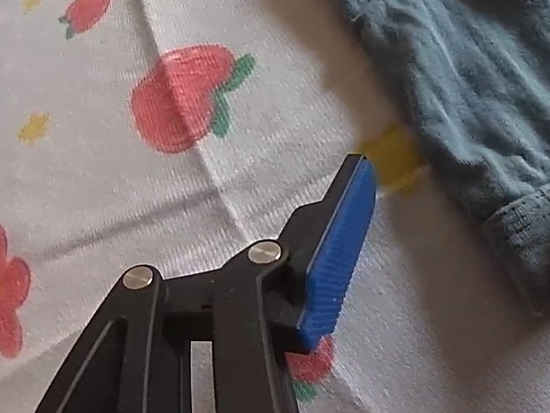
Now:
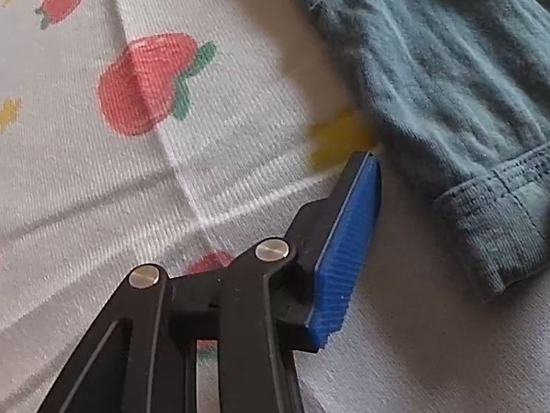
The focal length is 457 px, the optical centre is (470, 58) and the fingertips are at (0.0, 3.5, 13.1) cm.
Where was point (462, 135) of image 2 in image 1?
[511, 157]
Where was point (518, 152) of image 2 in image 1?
out of view
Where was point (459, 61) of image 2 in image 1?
[505, 77]
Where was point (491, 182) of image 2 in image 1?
[540, 200]
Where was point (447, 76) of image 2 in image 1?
[495, 94]
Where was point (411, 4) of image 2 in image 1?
[454, 16]
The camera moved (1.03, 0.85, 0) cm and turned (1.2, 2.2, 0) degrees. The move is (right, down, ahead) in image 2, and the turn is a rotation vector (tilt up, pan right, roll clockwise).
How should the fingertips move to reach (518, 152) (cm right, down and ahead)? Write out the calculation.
Same point in image 1: out of view, so can't triangulate
Depth by eye ≈ 13.3 cm
Right of the camera = (x - centre x) * depth / focal length = (518 - 470) * 13.3 / 457 = 1.4 cm
Down from the camera = (y - centre y) * depth / focal length = (152 - 58) * 13.3 / 457 = 2.7 cm
Offset = (right, down, depth) - fingertips = (1.4, 2.7, 13.3) - (0.0, 3.5, 13.1) = (1.4, -0.8, 0.2) cm
Between the fingers? yes
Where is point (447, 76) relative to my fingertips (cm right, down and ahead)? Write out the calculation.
Same point in image 1: (495, 94)
Lens distortion: small
Corrected for the turn = (495, 94) rotated by (-1.2, -2.2, 0) degrees = (477, 104)
Shift in x = 477 - 447 = 30 px
Pixels from centre = 477 - 470 = 7 px
Depth = (focal length * move right - pixels from centre * move ahead) / shift = (457 * 1.03 - 7 * 0) / 30 = (470.71 - 0) / 30 = 470.71 / 30 = 15.7 cm
Right of the camera = (x - centre x) * depth / focal length = (447 - 470) * 15.7 / 457 = -0.8 cm
Down from the camera = (y - centre y) * depth / focal length = (76 - 58) * 15.7 / 457 = 0.6 cm
Offset = (right, down, depth) - fingertips = (-0.8, 0.6, 15.7) - (0.0, 3.5, 13.1) = (-0.8, -2.9, 2.6) cm
Between the fingers? no
